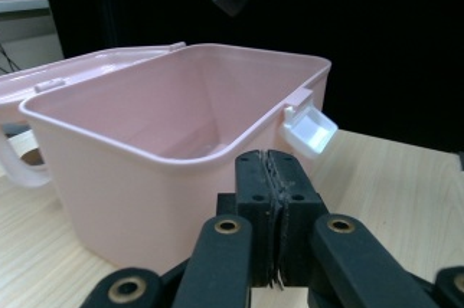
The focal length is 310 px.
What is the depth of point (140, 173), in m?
0.159
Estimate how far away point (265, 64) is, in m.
0.329
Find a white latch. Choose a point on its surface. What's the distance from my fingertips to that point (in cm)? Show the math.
Where the fingertips would meet: at (265, 174), depth ≈ 11.4 cm
White latch: at (309, 130), depth ≈ 21.4 cm
Forward = object depth - fingertip depth = 21.4 - 11.4 = 10.0 cm
Right of the fingertips ≈ 3.8 cm
Down from the fingertips ≈ -2.4 cm
Total distance = √(forward² + right² + down²) = √(10.0² + 3.8² + (-2.4)²) = 11.0 cm
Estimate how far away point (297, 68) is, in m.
0.310
